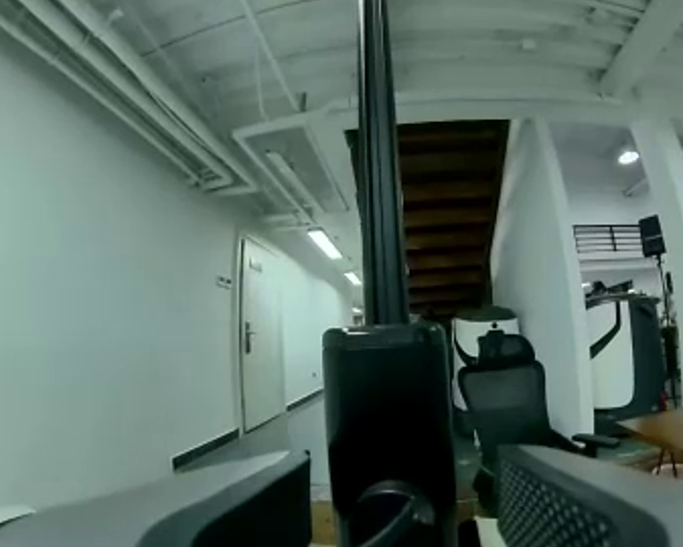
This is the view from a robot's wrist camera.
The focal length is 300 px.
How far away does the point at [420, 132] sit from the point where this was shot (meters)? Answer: 2.07m
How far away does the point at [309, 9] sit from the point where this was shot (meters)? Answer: 1.37m
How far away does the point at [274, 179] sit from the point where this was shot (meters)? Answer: 2.53m
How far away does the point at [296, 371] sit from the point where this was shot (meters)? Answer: 3.91m
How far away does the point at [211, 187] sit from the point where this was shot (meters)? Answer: 2.50m
